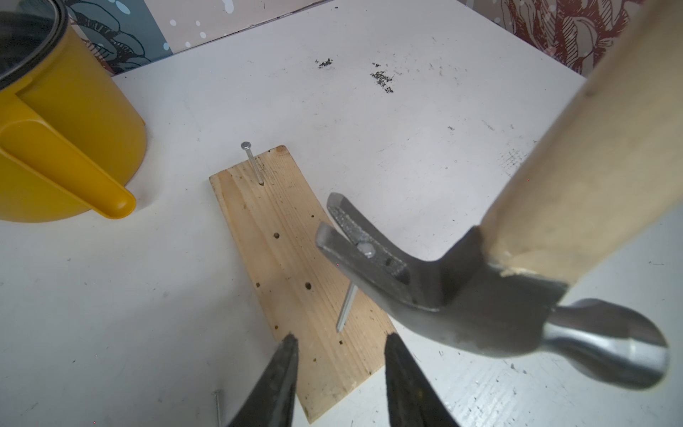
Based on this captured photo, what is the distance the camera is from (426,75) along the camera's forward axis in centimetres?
37.4

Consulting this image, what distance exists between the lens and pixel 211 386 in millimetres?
187

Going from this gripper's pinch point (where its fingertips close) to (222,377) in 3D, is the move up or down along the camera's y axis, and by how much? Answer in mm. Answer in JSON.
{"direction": "down", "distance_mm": 75}

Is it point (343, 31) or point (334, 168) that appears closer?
point (334, 168)

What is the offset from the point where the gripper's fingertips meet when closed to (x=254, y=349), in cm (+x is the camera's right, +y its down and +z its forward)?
(-7.1, 6.0, 10.5)

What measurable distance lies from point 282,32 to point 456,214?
15.32 inches

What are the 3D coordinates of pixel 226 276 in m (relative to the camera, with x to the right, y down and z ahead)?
(-0.106, 0.059, 0.225)

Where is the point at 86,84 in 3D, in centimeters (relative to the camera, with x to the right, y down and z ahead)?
(-21.0, -9.7, 19.8)

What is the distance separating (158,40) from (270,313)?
0.442 meters

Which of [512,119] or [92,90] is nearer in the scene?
[92,90]

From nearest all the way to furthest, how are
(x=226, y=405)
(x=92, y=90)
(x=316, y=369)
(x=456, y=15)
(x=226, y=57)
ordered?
(x=316, y=369), (x=226, y=405), (x=92, y=90), (x=226, y=57), (x=456, y=15)

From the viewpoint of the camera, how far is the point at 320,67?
14.55 inches

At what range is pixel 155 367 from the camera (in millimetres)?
191

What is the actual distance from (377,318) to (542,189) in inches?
5.66

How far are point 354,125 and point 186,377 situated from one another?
297 mm

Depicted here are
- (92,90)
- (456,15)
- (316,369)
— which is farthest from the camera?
(456,15)

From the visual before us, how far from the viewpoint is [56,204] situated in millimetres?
219

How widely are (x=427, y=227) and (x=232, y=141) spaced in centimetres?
25.0

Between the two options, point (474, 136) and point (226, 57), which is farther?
point (226, 57)

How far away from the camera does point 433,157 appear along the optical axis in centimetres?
30.2

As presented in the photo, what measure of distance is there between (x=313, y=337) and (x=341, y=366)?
2.6 centimetres

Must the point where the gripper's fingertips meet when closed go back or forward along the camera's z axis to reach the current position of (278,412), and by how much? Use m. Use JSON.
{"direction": "back", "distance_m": 0.025}

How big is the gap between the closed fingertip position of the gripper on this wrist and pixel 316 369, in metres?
0.086

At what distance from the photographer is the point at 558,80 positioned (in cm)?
38.4

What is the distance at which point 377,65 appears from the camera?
37.9 cm

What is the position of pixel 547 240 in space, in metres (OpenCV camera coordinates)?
(0.056, 0.008, 0.065)

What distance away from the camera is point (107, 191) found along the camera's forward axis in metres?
0.199
